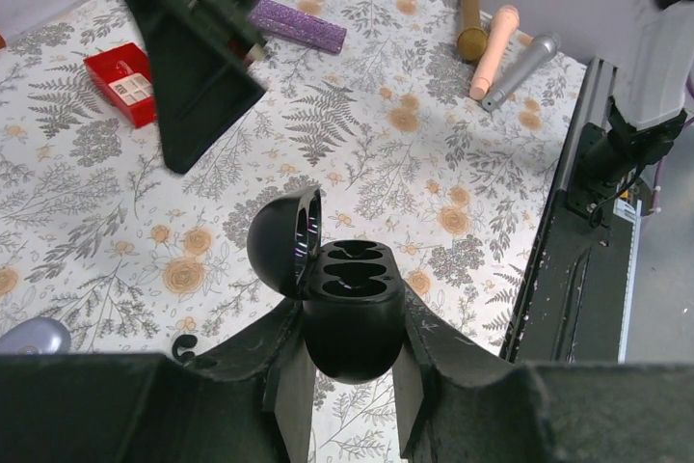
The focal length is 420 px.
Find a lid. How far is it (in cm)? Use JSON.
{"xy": [285, 226], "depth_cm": 10.7}
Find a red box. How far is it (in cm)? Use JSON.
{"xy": [119, 67], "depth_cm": 51.7}
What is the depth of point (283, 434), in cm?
7.9
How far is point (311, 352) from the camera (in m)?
0.096
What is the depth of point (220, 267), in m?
0.436
